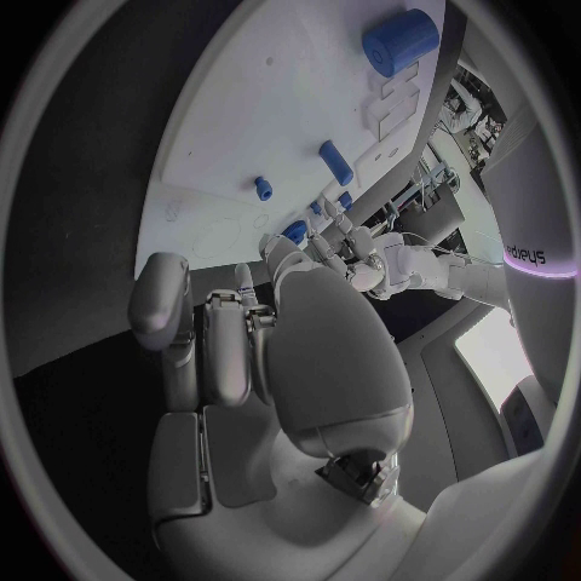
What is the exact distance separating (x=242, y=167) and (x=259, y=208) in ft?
0.255

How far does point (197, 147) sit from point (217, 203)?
0.215ft

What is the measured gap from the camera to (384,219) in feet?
4.949

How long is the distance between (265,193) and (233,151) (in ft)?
0.142

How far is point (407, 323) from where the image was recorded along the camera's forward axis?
2.281 metres

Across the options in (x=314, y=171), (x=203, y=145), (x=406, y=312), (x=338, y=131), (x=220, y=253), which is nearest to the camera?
(x=203, y=145)

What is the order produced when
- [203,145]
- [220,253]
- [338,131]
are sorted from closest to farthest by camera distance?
[203,145] < [338,131] < [220,253]

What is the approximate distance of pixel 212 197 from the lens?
0.127m

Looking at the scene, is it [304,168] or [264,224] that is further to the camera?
[264,224]

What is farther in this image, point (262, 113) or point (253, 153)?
point (253, 153)

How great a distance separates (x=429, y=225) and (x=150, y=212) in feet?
5.745

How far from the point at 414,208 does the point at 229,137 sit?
179.1 cm

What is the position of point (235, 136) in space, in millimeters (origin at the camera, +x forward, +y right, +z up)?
(81, -32, 77)

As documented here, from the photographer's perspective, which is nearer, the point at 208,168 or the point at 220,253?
the point at 208,168

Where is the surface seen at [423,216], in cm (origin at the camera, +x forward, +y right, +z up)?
(113.1, 126.5, 54.4)

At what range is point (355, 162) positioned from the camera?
20.8 centimetres

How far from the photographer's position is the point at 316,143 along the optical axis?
0.124 metres

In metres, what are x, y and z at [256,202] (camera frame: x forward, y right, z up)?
(0.151, -0.030, 0.069)

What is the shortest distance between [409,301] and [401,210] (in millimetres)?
1584

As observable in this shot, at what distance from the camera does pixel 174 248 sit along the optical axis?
144 mm

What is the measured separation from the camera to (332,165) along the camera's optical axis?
13.0cm

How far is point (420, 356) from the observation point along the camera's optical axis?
175.1 centimetres

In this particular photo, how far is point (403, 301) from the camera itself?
7.609ft
